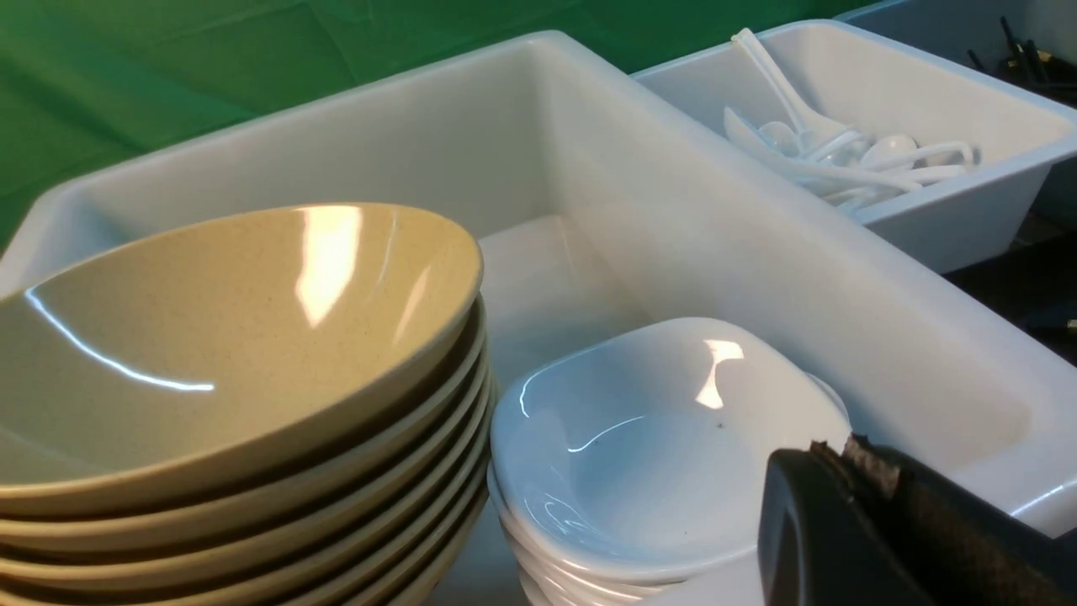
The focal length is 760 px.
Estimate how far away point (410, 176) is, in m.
0.613
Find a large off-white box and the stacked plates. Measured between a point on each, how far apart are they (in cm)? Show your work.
Large off-white box: at (757, 269), depth ≈ 36.4 cm
Stacked plates: at (647, 437), depth ≈ 31.3 cm
Gap across the image ≈ 9.4 cm
Depth gap = 36.4 − 31.3 = 5.1 cm
Distance = √(gap across the image² + depth gap²) = √(9.4² + 5.1²) = 10.7 cm
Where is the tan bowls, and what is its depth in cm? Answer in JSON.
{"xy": [227, 336], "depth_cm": 38.8}
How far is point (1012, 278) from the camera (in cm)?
48.1
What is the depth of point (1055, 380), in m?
0.231
